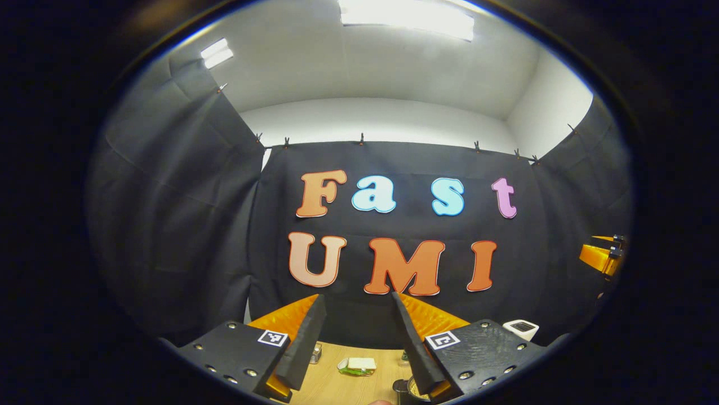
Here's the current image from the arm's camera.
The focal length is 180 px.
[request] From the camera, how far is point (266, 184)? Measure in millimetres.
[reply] 996
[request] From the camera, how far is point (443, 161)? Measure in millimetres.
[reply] 947
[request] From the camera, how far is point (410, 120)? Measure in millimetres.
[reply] 1733
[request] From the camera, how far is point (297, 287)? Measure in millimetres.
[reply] 746
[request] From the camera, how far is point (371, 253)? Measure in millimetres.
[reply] 770
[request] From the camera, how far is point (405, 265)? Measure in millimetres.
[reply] 719
